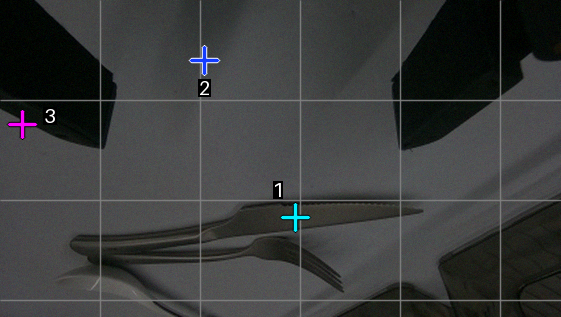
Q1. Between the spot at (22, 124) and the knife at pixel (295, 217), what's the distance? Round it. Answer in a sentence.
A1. In the real scene, the spot at (22, 124) and the knife at pixel (295, 217) are separated by 6 in, point to point.

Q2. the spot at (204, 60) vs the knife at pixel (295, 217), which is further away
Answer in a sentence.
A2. Of the two, the spot at (204, 60) and the knife at pixel (295, 217), the farther is the knife at pixel (295, 217).

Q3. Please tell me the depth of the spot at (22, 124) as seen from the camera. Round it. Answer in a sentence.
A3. The spot at (22, 124) appears at a camera distance of 6 in.

